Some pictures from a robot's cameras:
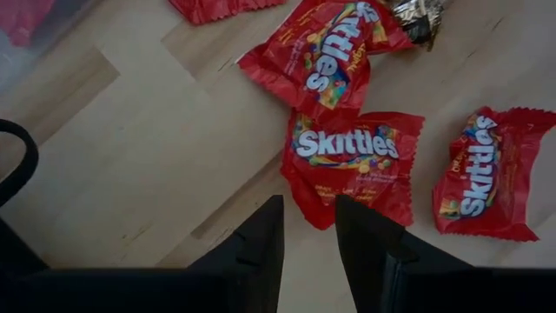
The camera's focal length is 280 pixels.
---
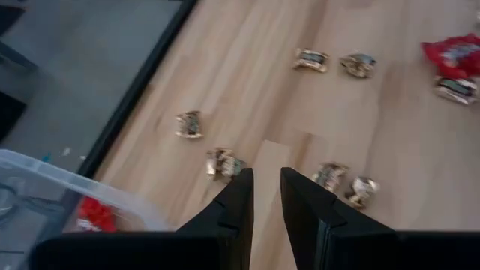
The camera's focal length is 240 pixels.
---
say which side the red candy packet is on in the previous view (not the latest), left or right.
Right.
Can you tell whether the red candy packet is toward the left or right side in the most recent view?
Right.
